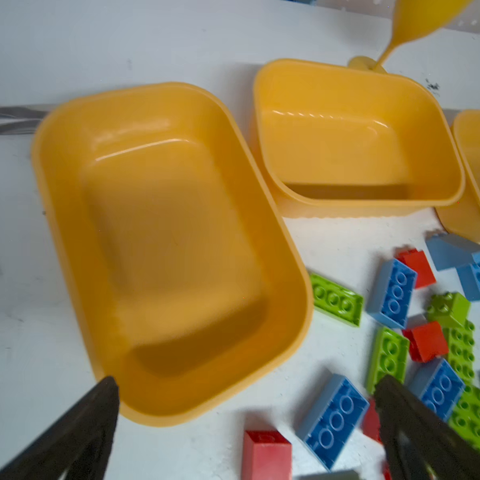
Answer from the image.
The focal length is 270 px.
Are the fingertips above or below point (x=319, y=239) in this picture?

In the picture, the fingertips are below point (x=319, y=239).

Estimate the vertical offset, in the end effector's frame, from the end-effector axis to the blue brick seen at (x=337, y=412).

The up/down offset of the blue brick seen at (x=337, y=412) from the tool axis, in the gripper's frame, is 153 mm down.

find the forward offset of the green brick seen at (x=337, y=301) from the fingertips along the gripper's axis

I'd say 162 mm.

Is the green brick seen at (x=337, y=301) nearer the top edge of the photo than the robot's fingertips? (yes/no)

Yes.

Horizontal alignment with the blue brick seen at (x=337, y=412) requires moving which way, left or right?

Right, no doubt.

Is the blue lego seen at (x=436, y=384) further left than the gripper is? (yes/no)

no

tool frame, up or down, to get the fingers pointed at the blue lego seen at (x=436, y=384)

In gripper coordinates, the vertical direction toward the blue lego seen at (x=436, y=384) is down.

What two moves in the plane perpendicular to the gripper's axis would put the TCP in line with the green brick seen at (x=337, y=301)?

The gripper should go 98 mm to the right and 98 mm down.

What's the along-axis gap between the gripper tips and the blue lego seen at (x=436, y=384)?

118 mm.

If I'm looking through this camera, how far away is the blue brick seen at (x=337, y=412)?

About 240 mm from the camera.

